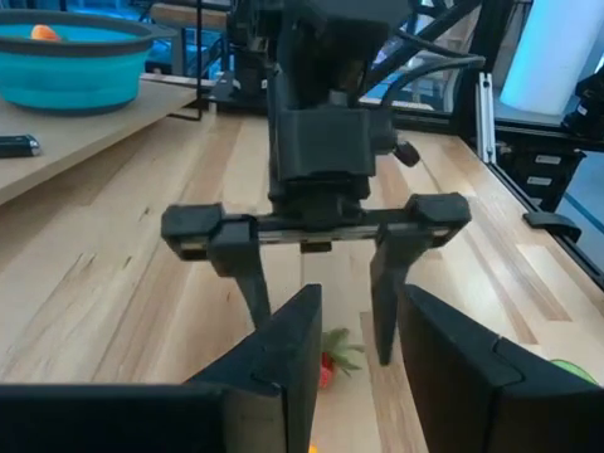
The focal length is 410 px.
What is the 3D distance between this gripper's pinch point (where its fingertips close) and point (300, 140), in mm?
110

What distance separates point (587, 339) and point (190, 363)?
29.3 cm

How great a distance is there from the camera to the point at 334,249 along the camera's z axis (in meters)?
0.370

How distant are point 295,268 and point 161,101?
1.057 feet

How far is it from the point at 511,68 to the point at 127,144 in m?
3.802

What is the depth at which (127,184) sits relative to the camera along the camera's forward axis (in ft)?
1.434

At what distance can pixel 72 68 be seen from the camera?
41.5 centimetres

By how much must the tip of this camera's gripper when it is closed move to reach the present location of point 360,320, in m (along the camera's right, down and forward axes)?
(0.026, 0.049, 0.189)

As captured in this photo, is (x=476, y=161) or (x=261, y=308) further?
(x=476, y=161)

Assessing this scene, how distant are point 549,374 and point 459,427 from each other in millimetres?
18

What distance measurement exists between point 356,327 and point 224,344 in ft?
0.304

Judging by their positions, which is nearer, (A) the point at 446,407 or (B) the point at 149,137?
(A) the point at 446,407

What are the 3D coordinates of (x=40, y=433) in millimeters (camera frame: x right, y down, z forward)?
(-22, 18, 36)

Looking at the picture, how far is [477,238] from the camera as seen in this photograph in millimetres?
410

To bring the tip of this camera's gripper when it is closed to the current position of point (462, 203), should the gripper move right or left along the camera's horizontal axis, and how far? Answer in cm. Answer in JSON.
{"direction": "right", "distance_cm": 7.9}

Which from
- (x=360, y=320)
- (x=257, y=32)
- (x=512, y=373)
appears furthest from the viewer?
(x=360, y=320)

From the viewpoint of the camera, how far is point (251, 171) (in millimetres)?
493

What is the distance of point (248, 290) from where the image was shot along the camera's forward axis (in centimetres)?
23.5

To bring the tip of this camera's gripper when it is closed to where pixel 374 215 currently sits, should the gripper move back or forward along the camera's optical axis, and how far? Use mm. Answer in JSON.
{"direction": "forward", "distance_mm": 148}

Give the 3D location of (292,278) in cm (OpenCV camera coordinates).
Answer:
(-0.7, 4.2, 33.3)

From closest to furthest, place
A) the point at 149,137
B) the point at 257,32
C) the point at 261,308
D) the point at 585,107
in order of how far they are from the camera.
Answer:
the point at 261,308, the point at 257,32, the point at 149,137, the point at 585,107

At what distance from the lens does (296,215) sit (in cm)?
24.7

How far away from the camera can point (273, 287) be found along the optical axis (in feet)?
1.056

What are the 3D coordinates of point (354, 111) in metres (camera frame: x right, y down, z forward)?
(0.026, -0.056, 0.197)

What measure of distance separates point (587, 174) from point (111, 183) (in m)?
3.369

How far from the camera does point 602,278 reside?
1.193 feet

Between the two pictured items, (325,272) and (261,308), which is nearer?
(261,308)
